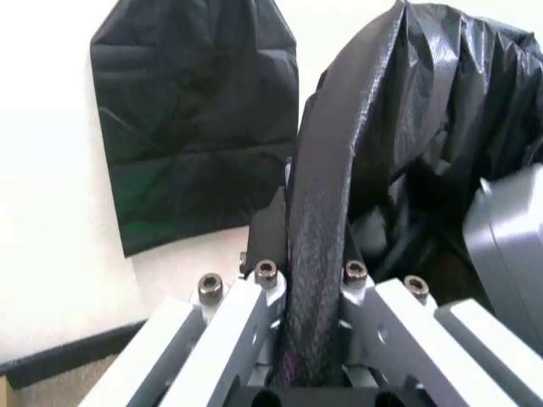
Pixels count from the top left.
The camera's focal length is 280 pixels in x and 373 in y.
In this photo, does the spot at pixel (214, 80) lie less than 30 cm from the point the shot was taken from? no
